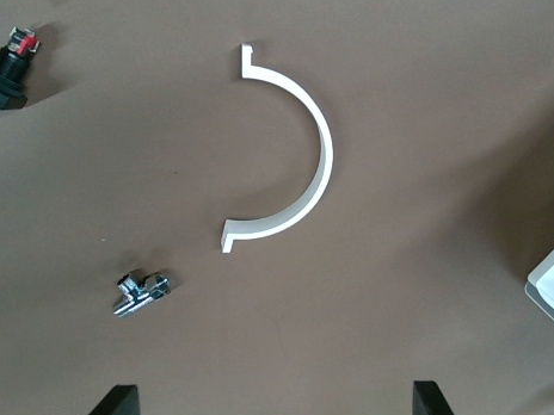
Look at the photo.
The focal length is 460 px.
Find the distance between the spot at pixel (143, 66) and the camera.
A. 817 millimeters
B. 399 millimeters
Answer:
B. 399 millimeters
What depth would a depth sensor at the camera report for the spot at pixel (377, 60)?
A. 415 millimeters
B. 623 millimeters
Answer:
A. 415 millimeters
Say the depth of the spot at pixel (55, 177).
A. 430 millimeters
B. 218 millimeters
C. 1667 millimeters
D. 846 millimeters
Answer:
A. 430 millimeters
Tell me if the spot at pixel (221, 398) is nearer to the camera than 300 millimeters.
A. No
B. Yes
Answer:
A. No
